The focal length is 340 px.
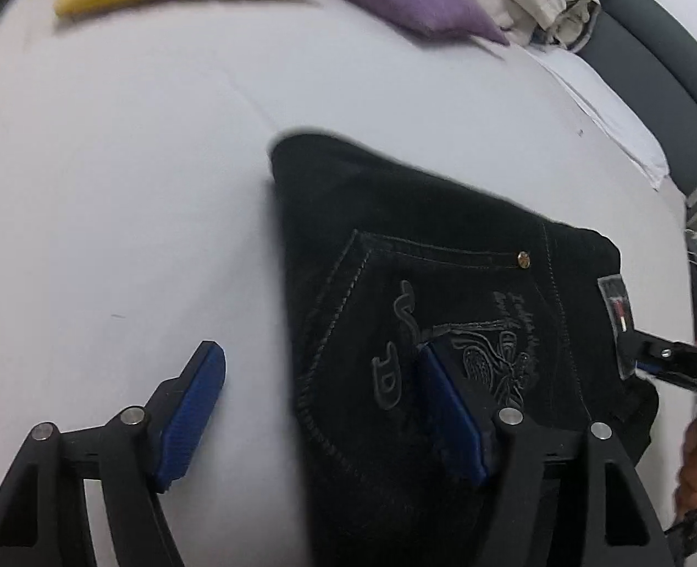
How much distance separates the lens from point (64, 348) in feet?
0.383

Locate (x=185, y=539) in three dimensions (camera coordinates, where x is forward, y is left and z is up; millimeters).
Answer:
(99, 65, -109)

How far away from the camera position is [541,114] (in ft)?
1.594

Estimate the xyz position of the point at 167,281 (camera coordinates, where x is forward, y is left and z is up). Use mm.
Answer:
(151, 90, 0)

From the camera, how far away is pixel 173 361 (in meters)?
0.136

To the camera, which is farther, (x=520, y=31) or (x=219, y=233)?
(x=520, y=31)

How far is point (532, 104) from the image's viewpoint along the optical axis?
1.630 feet

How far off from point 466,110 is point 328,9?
0.296 metres

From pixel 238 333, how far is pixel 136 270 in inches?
2.48

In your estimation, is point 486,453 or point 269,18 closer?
point 486,453

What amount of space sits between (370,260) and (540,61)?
51.05 inches

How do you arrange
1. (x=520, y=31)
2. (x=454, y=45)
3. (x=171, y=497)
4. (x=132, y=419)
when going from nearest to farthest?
(x=132, y=419), (x=171, y=497), (x=454, y=45), (x=520, y=31)

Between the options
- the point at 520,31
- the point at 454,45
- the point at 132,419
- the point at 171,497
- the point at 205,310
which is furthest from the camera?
the point at 520,31

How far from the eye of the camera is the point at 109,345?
0.416 ft

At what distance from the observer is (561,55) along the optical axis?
0.988 meters

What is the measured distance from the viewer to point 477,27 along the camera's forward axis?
1.749ft

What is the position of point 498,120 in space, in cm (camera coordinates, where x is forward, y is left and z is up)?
(38.1, -20.4, 21.0)

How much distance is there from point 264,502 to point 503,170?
13.84 inches

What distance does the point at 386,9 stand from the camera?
0.481 metres

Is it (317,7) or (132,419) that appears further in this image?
(317,7)

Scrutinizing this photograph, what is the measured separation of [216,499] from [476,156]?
34.4 centimetres

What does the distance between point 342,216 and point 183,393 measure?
108mm

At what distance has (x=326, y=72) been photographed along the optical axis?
29.0cm
